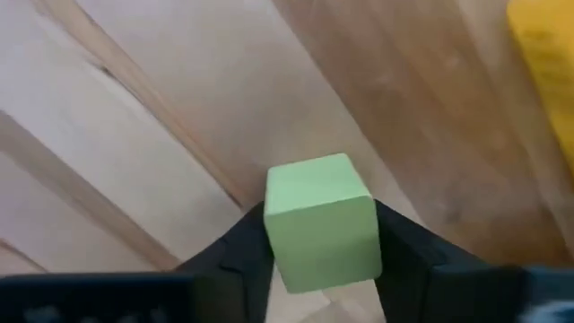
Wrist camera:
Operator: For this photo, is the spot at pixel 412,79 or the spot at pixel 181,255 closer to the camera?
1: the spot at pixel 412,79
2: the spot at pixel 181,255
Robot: 1
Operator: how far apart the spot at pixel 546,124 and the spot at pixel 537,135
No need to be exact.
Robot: 5 mm
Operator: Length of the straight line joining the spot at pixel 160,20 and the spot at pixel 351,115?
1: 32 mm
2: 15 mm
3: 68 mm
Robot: 3
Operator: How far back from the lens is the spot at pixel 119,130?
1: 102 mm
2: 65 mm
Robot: 1
